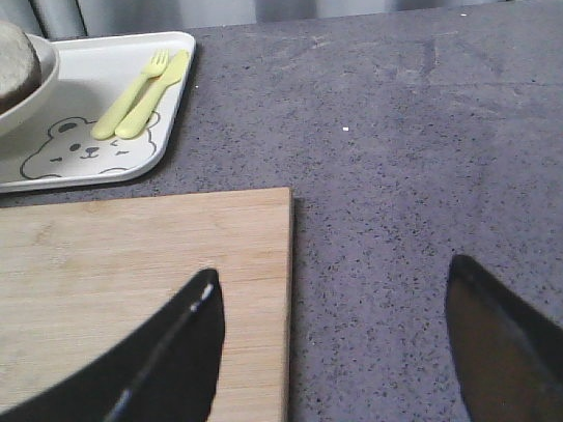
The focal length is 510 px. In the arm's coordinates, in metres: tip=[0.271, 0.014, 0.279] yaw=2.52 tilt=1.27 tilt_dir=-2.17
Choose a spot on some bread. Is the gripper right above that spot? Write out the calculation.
Bread: at (19, 63)
Spot straight below the gripper: below the image
Offset right in the image ≈ -0.283 m
Offset up in the image ≈ 0.338 m
Image right, in the arm's axes = (cos(yaw), sin(yaw)) = (cos(2.52), sin(2.52)) = (-0.813, 0.582)
Image up, in the arm's axes = (-sin(yaw), cos(yaw)) = (-0.582, -0.813)
Move = offset right × image right + offset up × image up = -0.283 × (-0.813, 0.582) + 0.338 × (-0.582, -0.813) = (0.033, -0.439) m
Target = tip + move = (0.271, 0.014) + (0.033, -0.439) = (0.304, -0.425) m
Distance to move = √(0.033² + (-0.439)²) = 0.440 m
Lined up (within 0.02 m)? 0.440 ≥ 0.02, so no
